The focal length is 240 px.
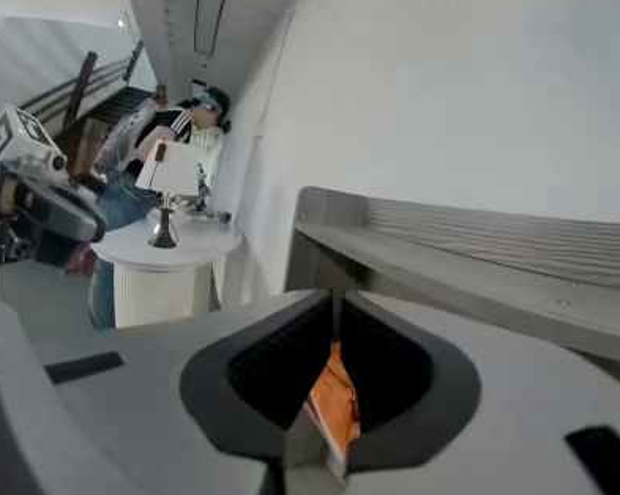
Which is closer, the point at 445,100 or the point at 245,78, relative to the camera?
the point at 445,100

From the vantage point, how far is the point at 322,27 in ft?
2.07

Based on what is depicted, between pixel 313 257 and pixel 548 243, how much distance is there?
0.30m

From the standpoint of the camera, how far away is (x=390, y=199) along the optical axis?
346mm

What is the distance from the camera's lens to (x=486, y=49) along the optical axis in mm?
177

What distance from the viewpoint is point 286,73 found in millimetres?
952

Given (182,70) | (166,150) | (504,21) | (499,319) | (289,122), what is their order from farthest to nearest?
(182,70)
(289,122)
(166,150)
(504,21)
(499,319)

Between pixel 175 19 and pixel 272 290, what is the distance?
290.2 cm

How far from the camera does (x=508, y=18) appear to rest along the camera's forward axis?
0.452 ft

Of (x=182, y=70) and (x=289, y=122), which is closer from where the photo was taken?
(x=289, y=122)

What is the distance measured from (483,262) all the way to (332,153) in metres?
0.41

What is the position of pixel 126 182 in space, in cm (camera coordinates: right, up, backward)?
(-90.2, 26.2, -100.4)

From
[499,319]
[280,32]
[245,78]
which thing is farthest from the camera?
[245,78]

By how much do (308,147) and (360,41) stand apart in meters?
0.32

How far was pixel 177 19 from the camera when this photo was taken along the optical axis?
5.340 ft

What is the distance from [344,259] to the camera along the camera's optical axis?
0.40m

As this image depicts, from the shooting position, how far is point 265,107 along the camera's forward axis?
1198mm

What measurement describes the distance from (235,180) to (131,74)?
219.95 inches

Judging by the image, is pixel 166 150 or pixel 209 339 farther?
pixel 166 150

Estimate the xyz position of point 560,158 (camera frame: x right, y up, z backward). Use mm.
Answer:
(230, 66, -138)

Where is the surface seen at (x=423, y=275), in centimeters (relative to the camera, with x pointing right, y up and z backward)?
(7.6, -2.2, -15.4)

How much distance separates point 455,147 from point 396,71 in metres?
0.21

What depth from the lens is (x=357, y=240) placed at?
0.25 meters
